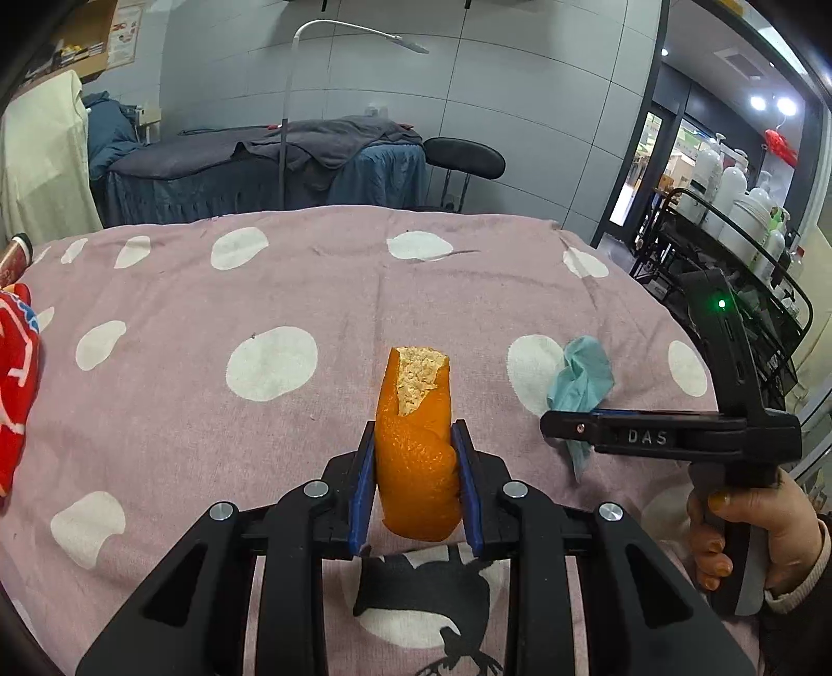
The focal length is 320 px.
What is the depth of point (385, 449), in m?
0.10
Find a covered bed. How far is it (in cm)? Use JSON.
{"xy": [312, 156], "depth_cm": 63.7}
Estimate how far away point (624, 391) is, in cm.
24.2
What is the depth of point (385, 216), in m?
0.36
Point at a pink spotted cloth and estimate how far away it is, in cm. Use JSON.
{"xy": [260, 271], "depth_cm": 27.6}
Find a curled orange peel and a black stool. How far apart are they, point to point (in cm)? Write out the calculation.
Curled orange peel: at (416, 456), depth ≈ 9.6 cm
Black stool: at (463, 156), depth ≈ 102.4 cm
Difference in the image plane ≈ 76.5 cm
Depth difference = 102.4 - 9.6 = 92.8 cm
Total distance = √(difference in the image plane² + depth difference²) = √(76.5² + 92.8²) = 120.3 cm
